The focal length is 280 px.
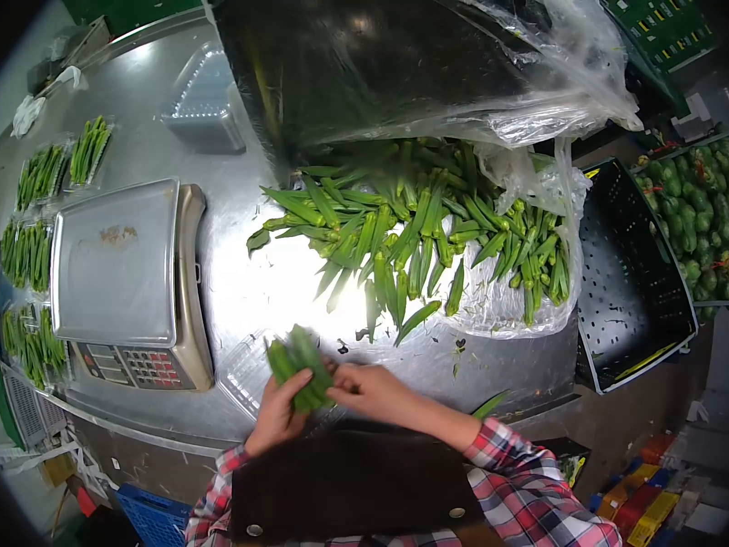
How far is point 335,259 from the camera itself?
426 mm

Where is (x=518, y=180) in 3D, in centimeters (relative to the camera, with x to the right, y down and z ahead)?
(23.0, -14.2, 36.2)

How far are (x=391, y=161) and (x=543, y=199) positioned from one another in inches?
10.43

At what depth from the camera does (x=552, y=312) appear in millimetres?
487

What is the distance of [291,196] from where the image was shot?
40.9 cm

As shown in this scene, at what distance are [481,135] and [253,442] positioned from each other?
441 millimetres

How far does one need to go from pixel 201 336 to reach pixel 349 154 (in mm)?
369

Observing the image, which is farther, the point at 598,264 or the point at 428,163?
the point at 598,264

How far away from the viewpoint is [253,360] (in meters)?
0.423

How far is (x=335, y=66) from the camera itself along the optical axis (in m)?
0.184

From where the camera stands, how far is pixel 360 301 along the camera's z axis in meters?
0.447

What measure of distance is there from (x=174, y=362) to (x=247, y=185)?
316mm

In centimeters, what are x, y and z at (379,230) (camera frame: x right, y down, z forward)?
(2.3, -6.8, 43.6)

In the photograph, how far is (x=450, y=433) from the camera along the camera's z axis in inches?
11.58

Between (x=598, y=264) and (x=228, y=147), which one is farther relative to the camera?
(x=598, y=264)

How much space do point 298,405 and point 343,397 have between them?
6.9 centimetres

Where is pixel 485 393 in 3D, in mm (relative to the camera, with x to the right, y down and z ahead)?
(227, 228, 462)

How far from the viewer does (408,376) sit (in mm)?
453

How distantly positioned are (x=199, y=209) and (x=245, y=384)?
293 mm

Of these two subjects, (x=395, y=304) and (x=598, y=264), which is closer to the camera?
(x=395, y=304)

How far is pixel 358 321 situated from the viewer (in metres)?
0.451
